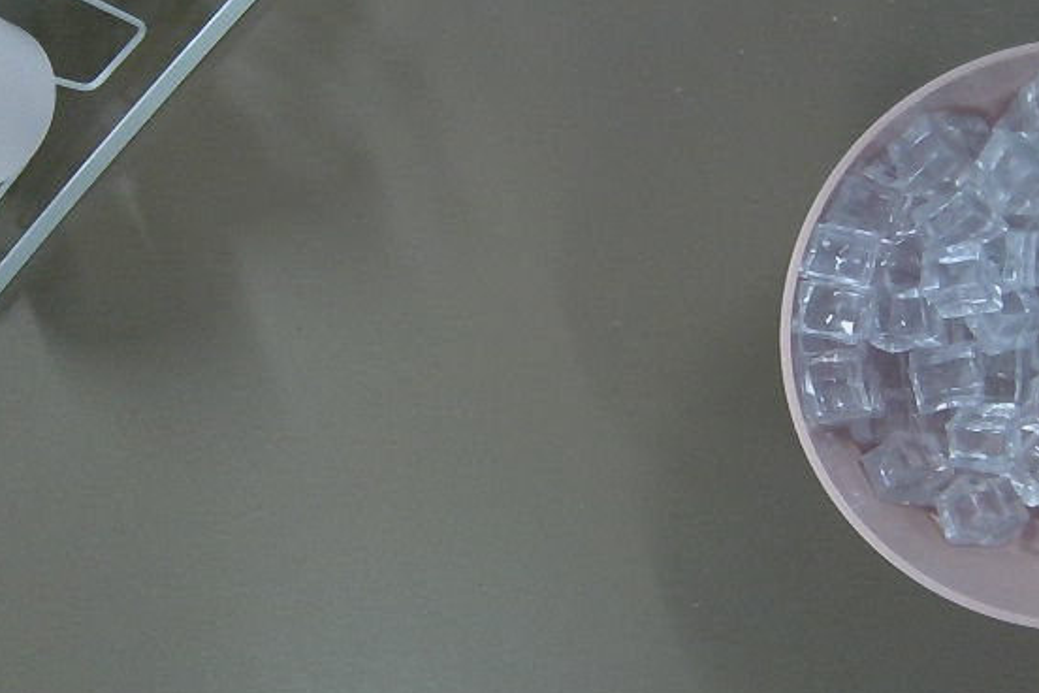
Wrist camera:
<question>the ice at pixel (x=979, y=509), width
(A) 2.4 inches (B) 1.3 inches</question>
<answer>B</answer>
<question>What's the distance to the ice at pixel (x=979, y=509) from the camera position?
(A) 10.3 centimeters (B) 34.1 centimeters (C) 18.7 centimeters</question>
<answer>B</answer>
